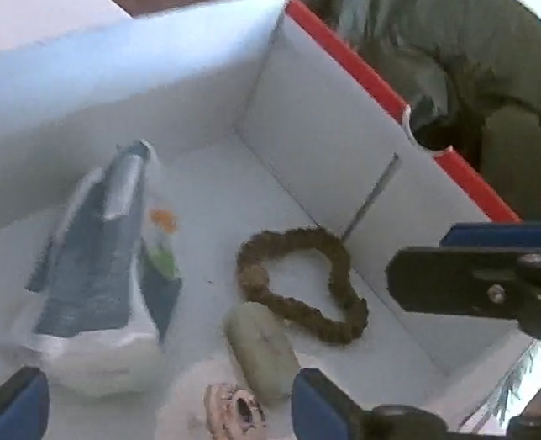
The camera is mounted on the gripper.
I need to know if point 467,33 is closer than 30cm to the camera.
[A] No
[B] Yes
[A]

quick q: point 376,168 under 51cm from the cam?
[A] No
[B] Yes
[B]

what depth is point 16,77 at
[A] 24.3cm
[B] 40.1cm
[A]

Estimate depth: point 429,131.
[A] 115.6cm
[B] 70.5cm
[B]

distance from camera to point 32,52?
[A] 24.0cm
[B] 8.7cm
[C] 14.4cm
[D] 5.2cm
[A]

